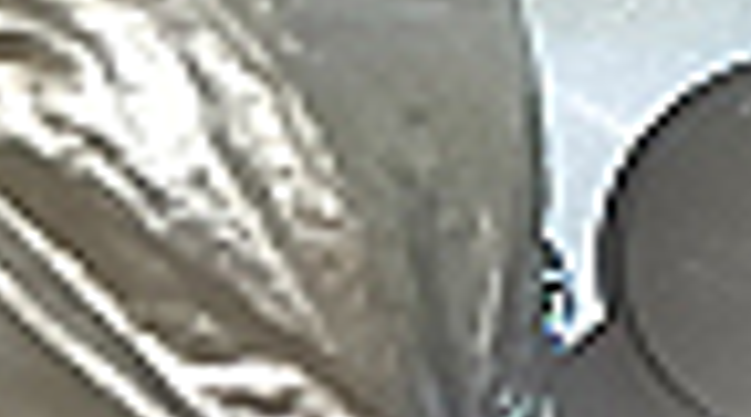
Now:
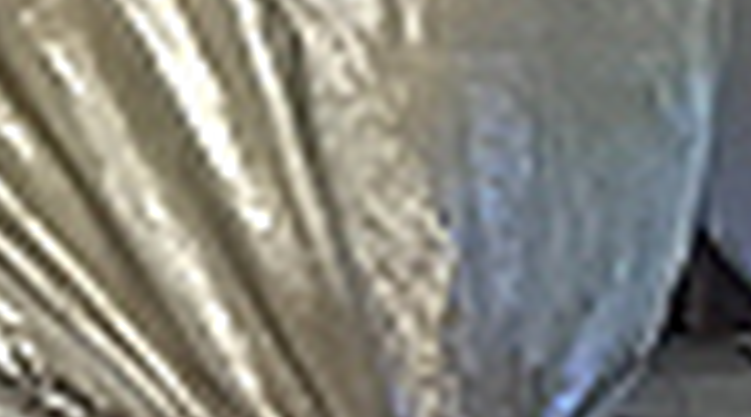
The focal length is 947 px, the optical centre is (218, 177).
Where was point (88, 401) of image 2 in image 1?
out of view
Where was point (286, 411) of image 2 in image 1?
out of view
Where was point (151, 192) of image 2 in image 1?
out of view
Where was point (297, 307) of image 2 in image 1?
out of view
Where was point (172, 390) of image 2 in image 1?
out of view
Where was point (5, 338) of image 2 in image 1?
out of view
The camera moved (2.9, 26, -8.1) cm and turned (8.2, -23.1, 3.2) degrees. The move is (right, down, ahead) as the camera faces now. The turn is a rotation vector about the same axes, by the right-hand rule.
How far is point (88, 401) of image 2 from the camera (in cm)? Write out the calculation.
Match in image 1: out of view, so can't triangulate
Depth ≈ 13.1 cm
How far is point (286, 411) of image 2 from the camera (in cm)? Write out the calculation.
Match in image 1: out of view, so can't triangulate
Depth ≈ 12.8 cm
